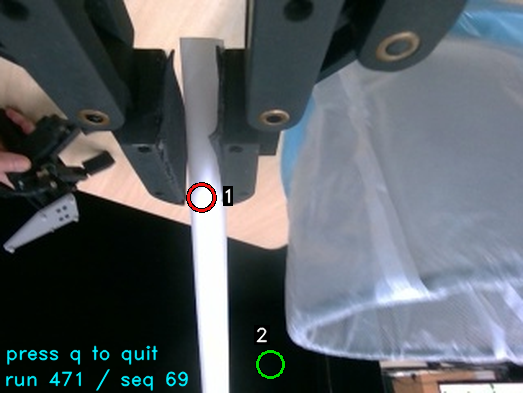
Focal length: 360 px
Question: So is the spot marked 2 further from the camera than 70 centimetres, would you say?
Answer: Yes.

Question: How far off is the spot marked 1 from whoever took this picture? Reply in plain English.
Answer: The spot marked 1 sits about 10.4 centimetres away.

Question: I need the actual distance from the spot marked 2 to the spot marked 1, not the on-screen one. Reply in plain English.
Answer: approx 144.5 centimetres

